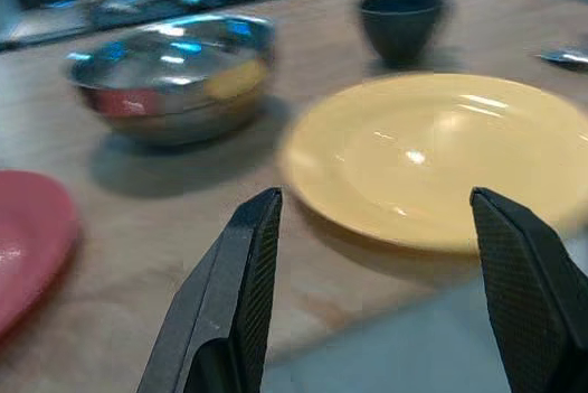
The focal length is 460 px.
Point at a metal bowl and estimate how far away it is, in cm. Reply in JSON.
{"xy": [131, 76], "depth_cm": 40.5}
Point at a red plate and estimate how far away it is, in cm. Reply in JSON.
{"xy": [21, 213], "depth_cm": 30.5}
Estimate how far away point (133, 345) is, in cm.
21.1
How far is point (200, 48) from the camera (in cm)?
43.4
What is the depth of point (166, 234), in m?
0.278
